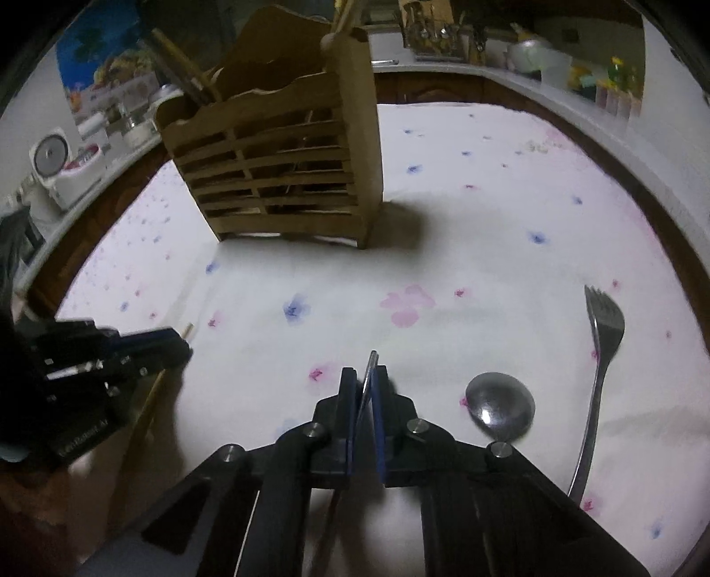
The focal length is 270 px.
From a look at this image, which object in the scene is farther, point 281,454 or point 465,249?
point 465,249

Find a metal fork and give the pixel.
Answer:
[599, 355]

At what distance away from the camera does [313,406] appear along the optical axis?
122mm

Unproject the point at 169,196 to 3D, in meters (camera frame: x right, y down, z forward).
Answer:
(-0.297, -0.168, 0.325)

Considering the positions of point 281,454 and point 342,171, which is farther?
point 342,171

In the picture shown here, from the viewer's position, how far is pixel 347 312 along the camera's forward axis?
152 millimetres

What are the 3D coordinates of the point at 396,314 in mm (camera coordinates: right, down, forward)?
(19, 5, 146)

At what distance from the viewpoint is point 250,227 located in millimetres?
198

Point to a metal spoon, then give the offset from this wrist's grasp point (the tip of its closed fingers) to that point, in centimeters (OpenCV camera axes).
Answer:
(499,406), offset (6.2, 0.9, -2.3)

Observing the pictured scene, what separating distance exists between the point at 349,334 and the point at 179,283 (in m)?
0.157

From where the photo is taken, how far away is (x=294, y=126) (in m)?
0.121

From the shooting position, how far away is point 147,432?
11.8 cm

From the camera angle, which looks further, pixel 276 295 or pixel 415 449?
pixel 276 295

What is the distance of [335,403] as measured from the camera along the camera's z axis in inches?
3.68

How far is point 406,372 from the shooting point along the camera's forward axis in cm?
12.6

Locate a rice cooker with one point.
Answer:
(57,164)

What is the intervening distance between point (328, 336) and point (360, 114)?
0.418ft

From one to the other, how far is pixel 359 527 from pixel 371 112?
22.2 cm

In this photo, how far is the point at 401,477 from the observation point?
2.43 inches

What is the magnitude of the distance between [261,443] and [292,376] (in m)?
0.039

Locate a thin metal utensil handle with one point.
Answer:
(369, 377)
